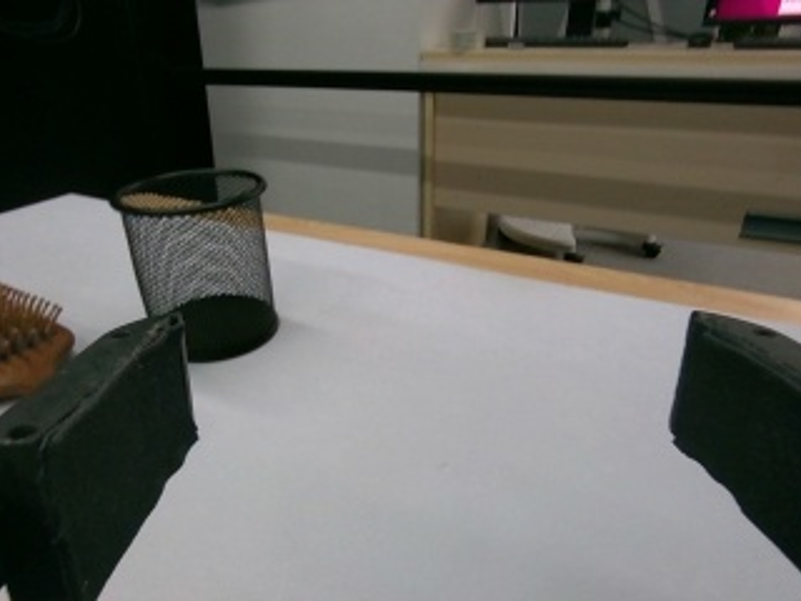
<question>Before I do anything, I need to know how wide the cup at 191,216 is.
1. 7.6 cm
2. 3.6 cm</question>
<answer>1. 7.6 cm</answer>
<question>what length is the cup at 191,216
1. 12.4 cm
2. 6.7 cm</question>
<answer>1. 12.4 cm</answer>
